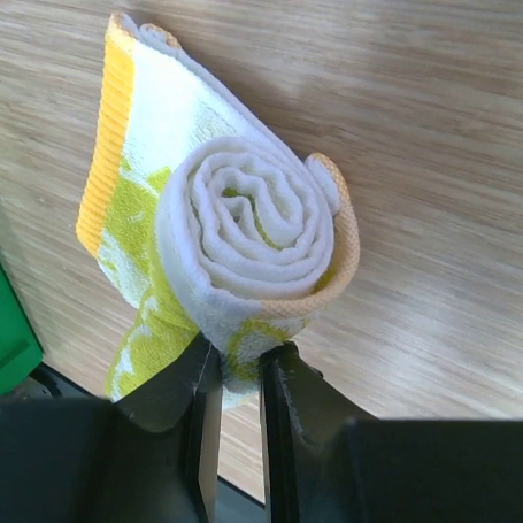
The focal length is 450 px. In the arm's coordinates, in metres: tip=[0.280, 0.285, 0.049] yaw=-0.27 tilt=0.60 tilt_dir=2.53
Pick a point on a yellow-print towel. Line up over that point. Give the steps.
Yellow-print towel: at (227, 236)
Where the gripper would land: (293, 272)
Offset right in the image ≈ 0.005 m, ignoring height (the point only appears left of the landing spot because of the viewpoint)
Offset up in the image ≈ 0.046 m
Image right, in the arm's axes = (cos(yaw), sin(yaw)) = (cos(-0.27), sin(-0.27)) = (0.964, -0.267)
Image up, in the arm's axes = (-sin(yaw), cos(yaw)) = (0.267, 0.964)
Move = offset right × image right + offset up × image up = 0.005 × (0.964, -0.267) + 0.046 × (0.267, 0.964) = (0.017, 0.043) m
Target = tip + move = (0.280, 0.285) + (0.017, 0.043) = (0.297, 0.328) m
Length of the move = √(0.017² + 0.043²) = 0.046 m
Lined up before moving (within 0.02 m)? 0.046 ≥ 0.02, so no
